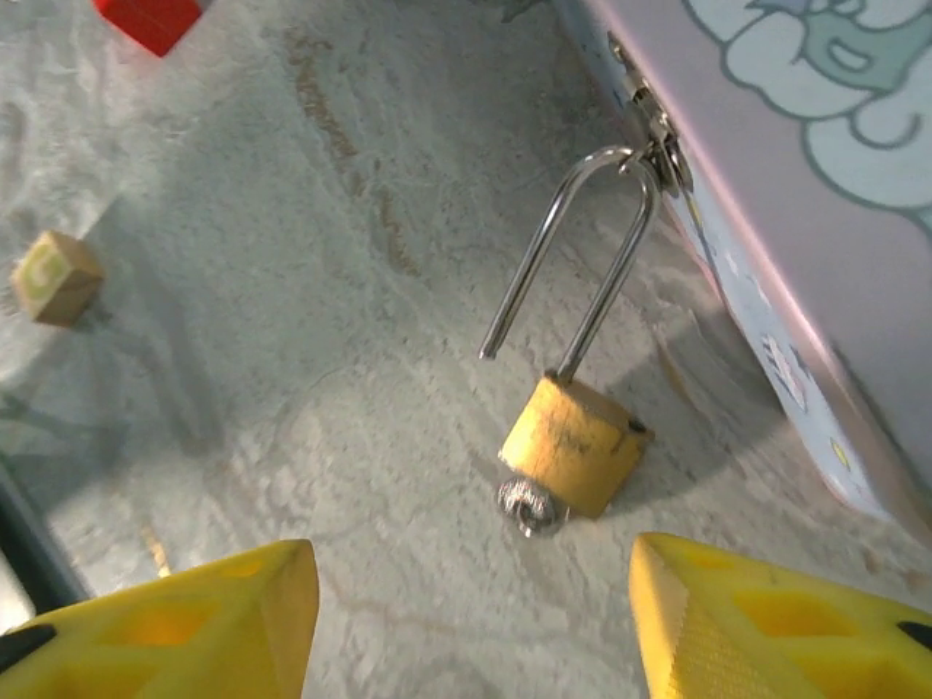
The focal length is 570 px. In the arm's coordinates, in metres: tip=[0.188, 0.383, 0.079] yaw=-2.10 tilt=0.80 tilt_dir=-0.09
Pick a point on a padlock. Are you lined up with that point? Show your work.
Padlock: pixel (571, 443)
Going straight down, the gripper lands at: (568, 540)
Offset right in the picture ≈ 0.007 m
Offset up in the picture ≈ 0.022 m
Picture right, in the arm's axes = (cos(yaw), sin(yaw)) = (cos(-2.10), sin(-2.10)) = (-0.505, -0.863)
Picture up, in the arm's axes = (-sin(yaw), cos(yaw)) = (0.863, -0.505)
Move = offset right × picture right + offset up × picture up = 0.007 × (-0.505, -0.863) + 0.022 × (0.863, -0.505) = (0.015, -0.017) m
New position = tip + move = (0.188, 0.383) + (0.015, -0.017) = (0.203, 0.366) m
Distance to move = √(0.015² + (-0.017)²) = 0.023 m
Lined up (within 0.02 m)? 0.023 ≥ 0.02, so no
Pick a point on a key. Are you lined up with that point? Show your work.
Key: pixel (529, 507)
Going straight down, the gripper lands at: (568, 540)
Offset right in the picture ≈ -0.010 m
Offset up in the picture ≈ 0.008 m
Picture right, in the arm's axes = (cos(yaw), sin(yaw)) = (cos(-2.10), sin(-2.10)) = (-0.505, -0.863)
Picture up, in the arm's axes = (-sin(yaw), cos(yaw)) = (0.863, -0.505)
Move = offset right × picture right + offset up × picture up = -0.010 × (-0.505, -0.863) + 0.008 × (0.863, -0.505) = (0.012, 0.005) m
New position = tip + move = (0.188, 0.383) + (0.012, 0.005) = (0.200, 0.388) m
Distance to move = √(0.012² + 0.005²) = 0.013 m
Lined up (within 0.02 m)? 0.013 < 0.02, so yes
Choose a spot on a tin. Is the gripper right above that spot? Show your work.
Tin: pixel (817, 219)
Going straight down, the gripper lands at: (568, 540)
Offset right in the picture ≈ 0.054 m
Offset up in the picture ≈ 0.043 m
Picture right, in the arm's axes = (cos(yaw), sin(yaw)) = (cos(-2.10), sin(-2.10)) = (-0.505, -0.863)
Picture up, in the arm's axes = (-sin(yaw), cos(yaw)) = (0.863, -0.505)
Move = offset right × picture right + offset up × picture up = 0.054 × (-0.505, -0.863) + 0.043 × (0.863, -0.505) = (0.010, -0.068) m
New position = tip + move = (0.188, 0.383) + (0.010, -0.068) = (0.198, 0.315) m
Distance to move = √(0.010² + (-0.068)²) = 0.069 m
Lined up (within 0.02 m)? 0.069 ≥ 0.02, so no
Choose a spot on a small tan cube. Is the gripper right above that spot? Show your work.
Small tan cube: pixel (56, 277)
Going straight down, the gripper lands at: (568, 540)
Offset right in the picture ≈ -0.202 m
Offset up in the picture ≈ 0.102 m
Picture right, in the arm's axes = (cos(yaw), sin(yaw)) = (cos(-2.10), sin(-2.10)) = (-0.505, -0.863)
Picture up, in the arm's axes = (-sin(yaw), cos(yaw)) = (0.863, -0.505)
Move = offset right × picture right + offset up × picture up = -0.202 × (-0.505, -0.863) + 0.102 × (0.863, -0.505) = (0.190, 0.123) m
New position = tip + move = (0.188, 0.383) + (0.190, 0.123) = (0.378, 0.506) m
Distance to move = √(0.190² + 0.123²) = 0.226 m
Lined up (within 0.02 m)? 0.226 ≥ 0.02, so no
